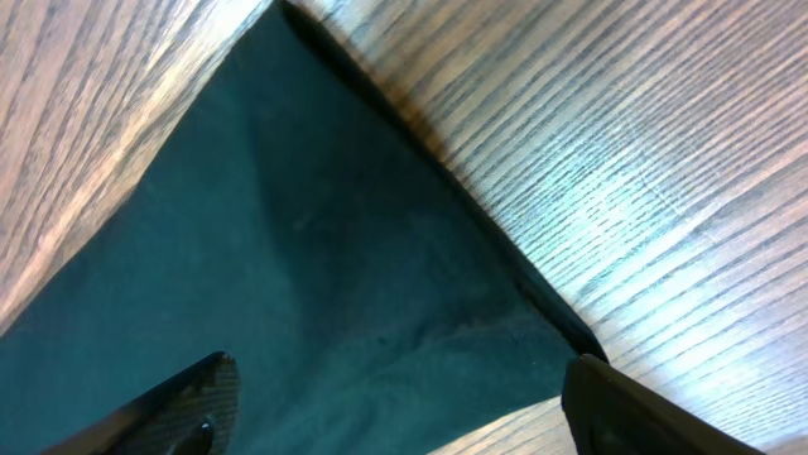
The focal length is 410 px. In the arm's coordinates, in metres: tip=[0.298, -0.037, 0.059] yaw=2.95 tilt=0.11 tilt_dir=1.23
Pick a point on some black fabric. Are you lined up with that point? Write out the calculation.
Black fabric: at (293, 252)
Where the gripper would land: (404, 228)
Offset right in the image ≈ -0.044 m
Offset up in the image ≈ -0.012 m
Image right, in the arm's axes = (cos(yaw), sin(yaw)) = (cos(2.95), sin(2.95)) = (-0.982, 0.190)
Image up, in the arm's axes = (-sin(yaw), cos(yaw)) = (-0.190, -0.982)
Move = offset right × image right + offset up × image up = -0.044 × (-0.982, 0.190) + (-0.012) × (-0.190, -0.982) = (0.045, 0.003) m
New position = tip + move = (0.298, -0.037) + (0.045, 0.003) = (0.343, -0.034) m
Length of the move = √(0.045² + 0.003²) = 0.045 m
Lined up (within 0.02 m)? 0.045 ≥ 0.02, so no
